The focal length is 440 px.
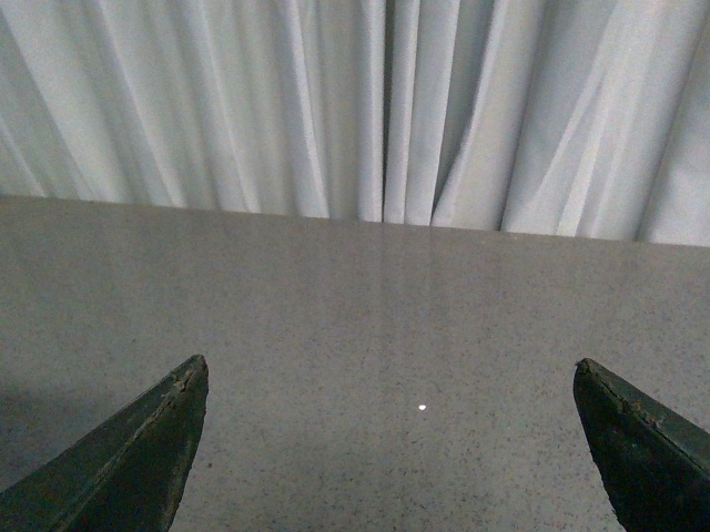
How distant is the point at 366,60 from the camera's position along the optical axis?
556 millimetres

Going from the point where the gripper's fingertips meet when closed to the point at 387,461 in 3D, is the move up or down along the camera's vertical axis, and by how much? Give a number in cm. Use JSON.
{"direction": "down", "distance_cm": 12.4}

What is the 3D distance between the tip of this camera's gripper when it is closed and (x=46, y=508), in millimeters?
65

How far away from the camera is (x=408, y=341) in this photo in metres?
0.455

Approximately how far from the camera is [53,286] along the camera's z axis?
56.0 centimetres

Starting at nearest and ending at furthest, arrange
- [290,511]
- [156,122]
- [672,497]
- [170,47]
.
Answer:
[672,497]
[290,511]
[170,47]
[156,122]

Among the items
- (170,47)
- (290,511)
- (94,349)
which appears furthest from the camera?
(170,47)

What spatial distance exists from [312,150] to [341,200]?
0.313 feet

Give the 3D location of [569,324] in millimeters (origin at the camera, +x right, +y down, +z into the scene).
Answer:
(229, 57, 470)

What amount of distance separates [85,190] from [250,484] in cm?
67.7

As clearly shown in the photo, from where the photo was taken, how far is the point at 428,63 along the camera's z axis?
53.5cm

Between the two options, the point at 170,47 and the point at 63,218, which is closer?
the point at 170,47

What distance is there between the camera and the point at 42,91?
26.22 inches

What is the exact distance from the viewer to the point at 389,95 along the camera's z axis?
23.06 inches

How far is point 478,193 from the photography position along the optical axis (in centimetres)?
64.1

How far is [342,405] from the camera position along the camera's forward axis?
0.388 metres

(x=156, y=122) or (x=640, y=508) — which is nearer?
(x=640, y=508)

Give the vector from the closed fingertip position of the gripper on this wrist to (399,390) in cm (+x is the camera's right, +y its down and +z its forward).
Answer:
(3.2, 8.6, 29.9)

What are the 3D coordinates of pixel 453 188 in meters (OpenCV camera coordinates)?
(0.139, -0.117, 0.628)

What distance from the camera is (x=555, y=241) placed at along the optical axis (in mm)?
626

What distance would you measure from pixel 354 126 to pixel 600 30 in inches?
12.44

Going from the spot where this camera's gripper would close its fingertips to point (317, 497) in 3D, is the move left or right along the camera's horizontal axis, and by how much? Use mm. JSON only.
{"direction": "left", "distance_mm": 35}

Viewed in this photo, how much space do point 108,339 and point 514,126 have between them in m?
0.554

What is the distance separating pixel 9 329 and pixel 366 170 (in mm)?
482

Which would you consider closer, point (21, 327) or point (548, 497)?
point (548, 497)

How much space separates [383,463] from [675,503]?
0.289m

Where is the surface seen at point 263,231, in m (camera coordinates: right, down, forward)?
(-0.141, -0.062, 0.681)
